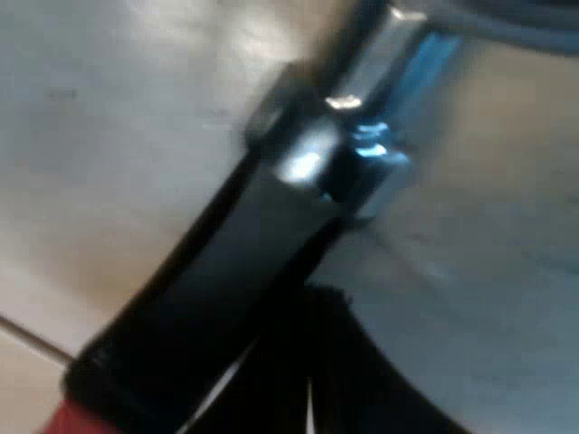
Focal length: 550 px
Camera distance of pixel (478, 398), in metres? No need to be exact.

0.12 metres

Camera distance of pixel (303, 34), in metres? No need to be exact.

0.10 metres

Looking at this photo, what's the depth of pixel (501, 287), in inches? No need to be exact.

4 inches

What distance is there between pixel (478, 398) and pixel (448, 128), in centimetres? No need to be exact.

6 centimetres

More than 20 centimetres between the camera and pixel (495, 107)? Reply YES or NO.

NO

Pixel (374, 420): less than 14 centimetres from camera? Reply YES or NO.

YES

